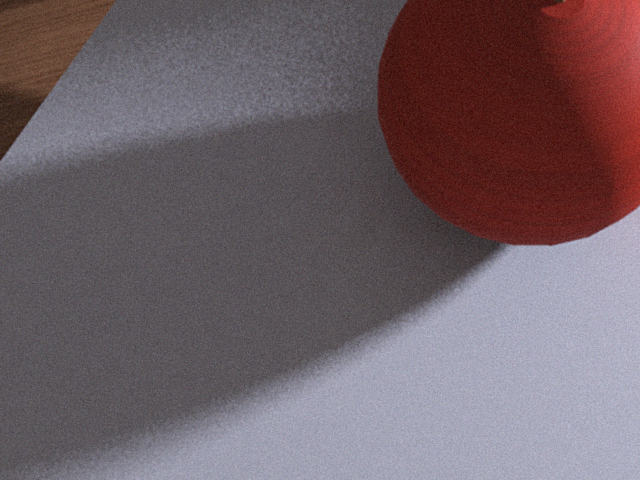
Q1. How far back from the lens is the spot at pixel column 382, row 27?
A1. 28.0 cm.

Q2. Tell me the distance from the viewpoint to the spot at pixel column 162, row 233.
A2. 25.2 cm.

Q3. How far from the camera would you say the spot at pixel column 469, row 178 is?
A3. 21.2 cm.

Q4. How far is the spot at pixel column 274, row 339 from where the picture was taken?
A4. 24.0 cm.

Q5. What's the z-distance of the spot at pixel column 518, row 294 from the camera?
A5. 24.5 cm.

